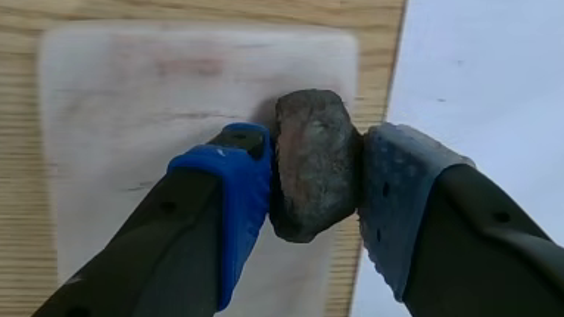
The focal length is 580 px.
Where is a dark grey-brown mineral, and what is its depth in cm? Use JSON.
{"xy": [315, 165], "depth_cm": 13.2}
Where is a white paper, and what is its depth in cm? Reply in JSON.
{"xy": [555, 71], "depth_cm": 13.1}
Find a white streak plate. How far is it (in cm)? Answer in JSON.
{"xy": [145, 118], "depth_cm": 11.8}
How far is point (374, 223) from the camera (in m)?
0.14
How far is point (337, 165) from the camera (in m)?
0.13
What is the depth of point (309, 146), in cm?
13.1
